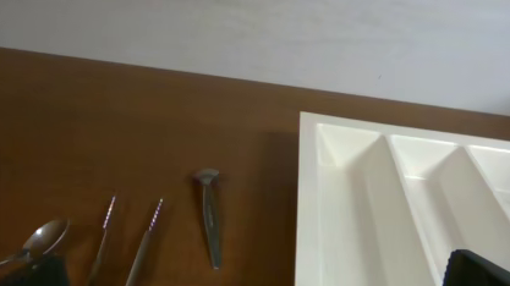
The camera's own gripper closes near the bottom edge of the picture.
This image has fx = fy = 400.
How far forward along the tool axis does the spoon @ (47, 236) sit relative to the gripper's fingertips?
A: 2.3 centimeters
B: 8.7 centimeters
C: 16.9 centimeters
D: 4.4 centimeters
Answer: C
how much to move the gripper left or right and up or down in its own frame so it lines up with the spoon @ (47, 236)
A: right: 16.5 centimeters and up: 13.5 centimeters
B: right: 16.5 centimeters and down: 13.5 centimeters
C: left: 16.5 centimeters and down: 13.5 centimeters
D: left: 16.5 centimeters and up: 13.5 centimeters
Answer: C
